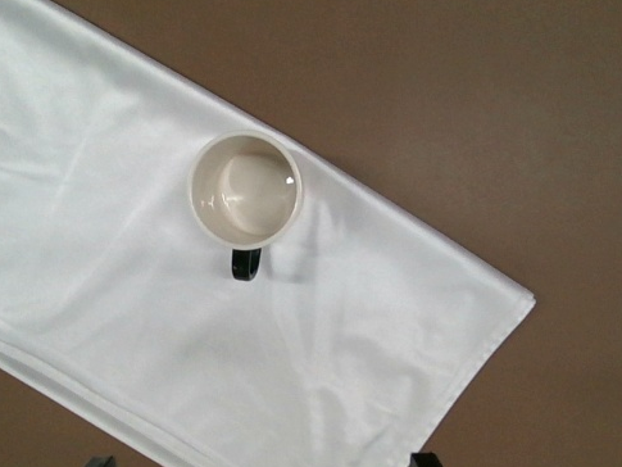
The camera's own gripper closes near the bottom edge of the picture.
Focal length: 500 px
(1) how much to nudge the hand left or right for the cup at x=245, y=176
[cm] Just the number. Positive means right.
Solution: -3.7
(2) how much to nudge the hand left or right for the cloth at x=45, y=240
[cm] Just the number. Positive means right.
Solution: -24.5
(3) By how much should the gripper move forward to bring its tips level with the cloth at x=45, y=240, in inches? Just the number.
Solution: 14.0
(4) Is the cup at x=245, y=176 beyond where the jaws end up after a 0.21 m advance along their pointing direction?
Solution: Yes.
